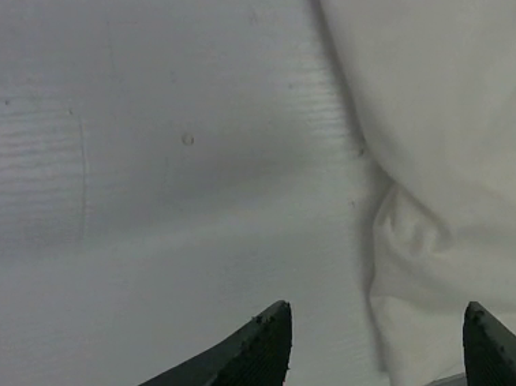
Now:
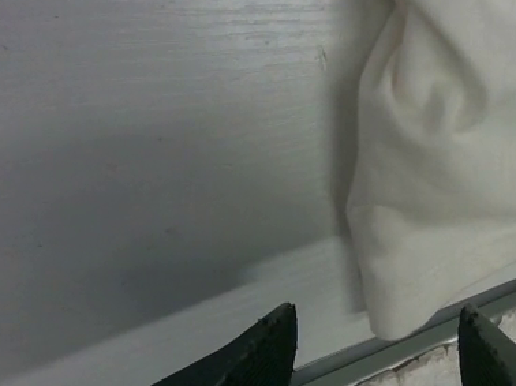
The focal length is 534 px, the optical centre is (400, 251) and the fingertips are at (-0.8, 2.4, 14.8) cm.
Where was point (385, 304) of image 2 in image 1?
[399, 365]
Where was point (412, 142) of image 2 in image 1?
[403, 258]
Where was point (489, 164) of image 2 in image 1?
[467, 272]
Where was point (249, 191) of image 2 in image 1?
[304, 286]
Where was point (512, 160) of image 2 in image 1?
[488, 269]
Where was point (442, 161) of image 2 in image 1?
[427, 271]
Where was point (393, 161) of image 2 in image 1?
[395, 269]
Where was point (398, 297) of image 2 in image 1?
[409, 360]
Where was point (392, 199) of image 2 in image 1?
[398, 293]
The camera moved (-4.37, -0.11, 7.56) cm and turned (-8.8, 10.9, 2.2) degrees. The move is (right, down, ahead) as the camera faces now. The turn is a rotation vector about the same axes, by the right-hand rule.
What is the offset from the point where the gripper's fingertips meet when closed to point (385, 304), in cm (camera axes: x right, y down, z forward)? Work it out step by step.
Match in image 1: (399, 365)
Lens distortion: small
Without the rotation = (399, 365) rotated by (8.8, -10.9, -2.2) degrees = (300, 284)
Disparity in x = 300 - 385 = -85 px
Pixels from centre = 300 - 400 = -100 px
Depth = (focal length × move right - pixels from centre × move ahead) / disparity = (534 × (-4.37) - (-100) × 7.56) / (-85) = (-2333.58 - (-756)) / (-85) = -1577.58 / (-85) = 18.6 cm
Right of the camera = (x - centre x) × depth / focal length = (385 - 400) × 18.6 / 534 = -0.5 cm
Down from the camera = (y - centre y) × depth / focal length = (304 - 251) × 18.6 / 534 = 1.8 cm
Offset = (right, down, depth) - fingertips = (-0.5, 1.8, 18.6) - (-0.8, 2.4, 14.8) = (0.3, -0.6, 3.8) cm
If I closed now, would that point be between the fingertips? no
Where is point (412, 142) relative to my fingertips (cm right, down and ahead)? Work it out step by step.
Match in image 1: (403, 258)
Lens distortion: small
Without the rotation = (403, 258) rotated by (8.8, -10.9, -2.2) degrees = (298, 177)
Disparity in x = 298 - 412 = -114 px
Pixels from centre = 298 - 400 = -102 px
Depth = (focal length × move right - pixels from centre × move ahead) / disparity = (534 × (-4.37) - (-102) × 7.56) / (-114) = (-2333.58 - (-771.12)) / (-114) = -1562.46 / (-114) = 13.7 cm
Right of the camera = (x - centre x) × depth / focal length = (412 - 400) × 13.7 / 534 = 0.3 cm
Down from the camera = (y - centre y) × depth / focal length = (142 - 251) × 13.7 / 534 = -2.8 cm
Offset = (right, down, depth) - fingertips = (0.3, -2.8, 13.7) - (-0.8, 2.4, 14.8) = (1.1, -5.2, -1.1) cm
If I closed now, would that point be between the fingertips? no
